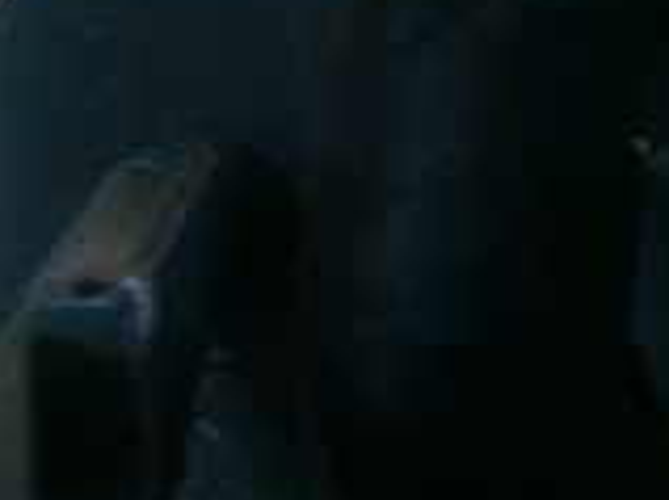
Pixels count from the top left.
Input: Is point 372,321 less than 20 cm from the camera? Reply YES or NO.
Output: YES.
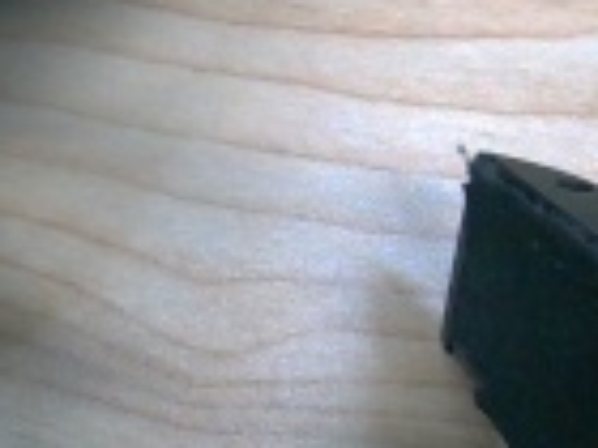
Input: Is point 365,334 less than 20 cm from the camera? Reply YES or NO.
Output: YES.
